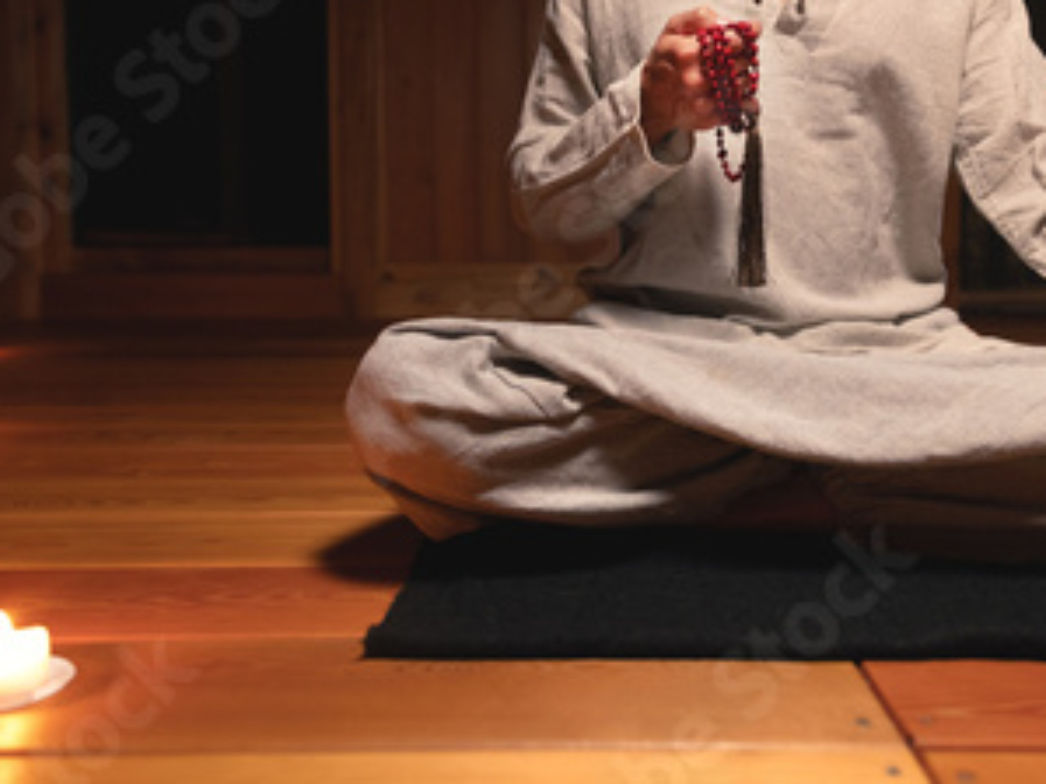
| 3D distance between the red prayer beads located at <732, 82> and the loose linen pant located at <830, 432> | 0.30 m |
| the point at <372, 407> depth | 1.47 m |
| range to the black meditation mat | 1.37 m |
